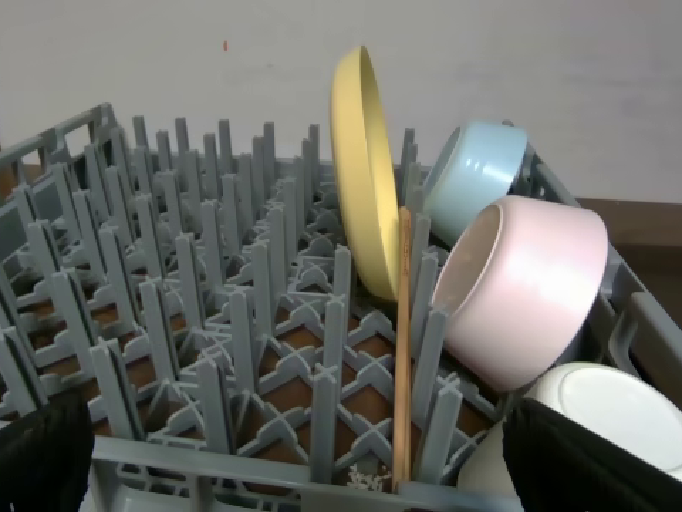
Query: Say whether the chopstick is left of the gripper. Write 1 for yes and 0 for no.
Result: 0
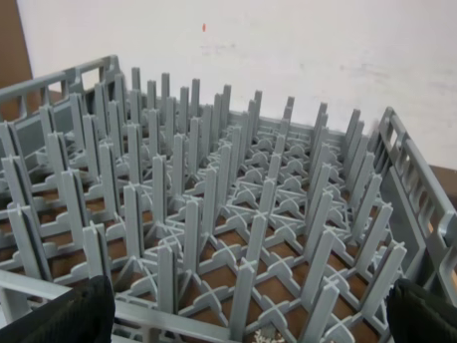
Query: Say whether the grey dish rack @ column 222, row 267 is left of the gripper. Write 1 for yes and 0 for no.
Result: 1
